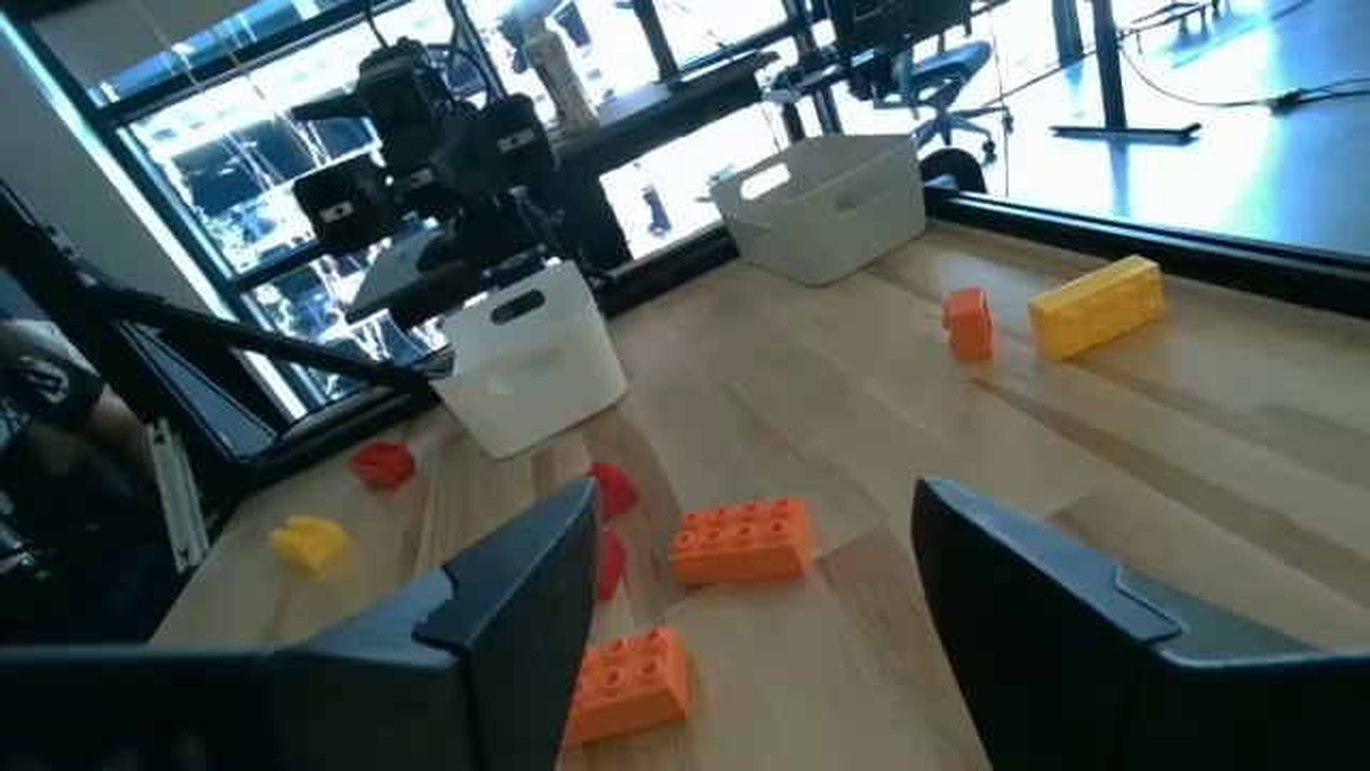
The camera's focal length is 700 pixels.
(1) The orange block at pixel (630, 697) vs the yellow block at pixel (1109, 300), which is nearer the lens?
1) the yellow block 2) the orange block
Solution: 2
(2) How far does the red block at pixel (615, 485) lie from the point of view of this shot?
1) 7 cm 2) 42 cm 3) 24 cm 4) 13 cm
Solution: 2
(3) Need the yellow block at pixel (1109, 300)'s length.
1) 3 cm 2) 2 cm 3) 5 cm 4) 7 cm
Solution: 4
